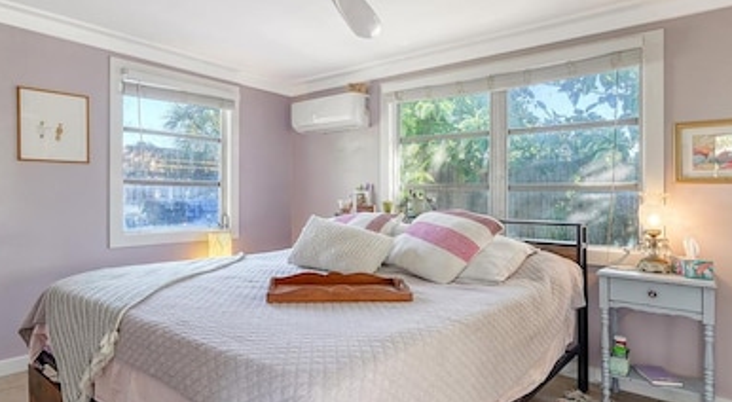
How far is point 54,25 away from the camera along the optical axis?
311 centimetres

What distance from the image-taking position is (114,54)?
3.45 metres

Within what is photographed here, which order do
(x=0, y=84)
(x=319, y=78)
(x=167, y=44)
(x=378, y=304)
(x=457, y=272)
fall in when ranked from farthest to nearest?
(x=319, y=78) > (x=167, y=44) > (x=0, y=84) > (x=457, y=272) > (x=378, y=304)

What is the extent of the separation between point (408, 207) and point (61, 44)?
9.31 feet

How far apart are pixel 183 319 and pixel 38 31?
2726 millimetres

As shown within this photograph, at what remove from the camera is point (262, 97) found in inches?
178

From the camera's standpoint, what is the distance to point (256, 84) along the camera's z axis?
444cm

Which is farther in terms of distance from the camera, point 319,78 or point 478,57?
point 319,78

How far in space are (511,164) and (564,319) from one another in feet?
4.31

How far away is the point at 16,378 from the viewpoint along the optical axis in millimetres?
2934

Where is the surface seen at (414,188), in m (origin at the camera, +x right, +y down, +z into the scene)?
(0.43, -0.11, 3.85)

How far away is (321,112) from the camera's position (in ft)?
13.9

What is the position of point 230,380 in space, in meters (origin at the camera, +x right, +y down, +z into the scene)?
(-0.36, 0.48, 1.20)

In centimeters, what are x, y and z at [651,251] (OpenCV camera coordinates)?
(168, 29, 255)

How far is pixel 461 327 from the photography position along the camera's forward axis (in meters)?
1.58

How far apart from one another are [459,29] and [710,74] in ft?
5.10

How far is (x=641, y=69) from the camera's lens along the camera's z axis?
2712 mm

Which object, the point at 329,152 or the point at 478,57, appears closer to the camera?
the point at 478,57

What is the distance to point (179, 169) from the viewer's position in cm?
394

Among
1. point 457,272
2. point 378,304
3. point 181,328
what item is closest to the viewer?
point 181,328

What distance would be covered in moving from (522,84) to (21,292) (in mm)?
3776

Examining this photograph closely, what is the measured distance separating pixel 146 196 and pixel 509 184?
296 cm

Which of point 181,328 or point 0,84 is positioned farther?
point 0,84
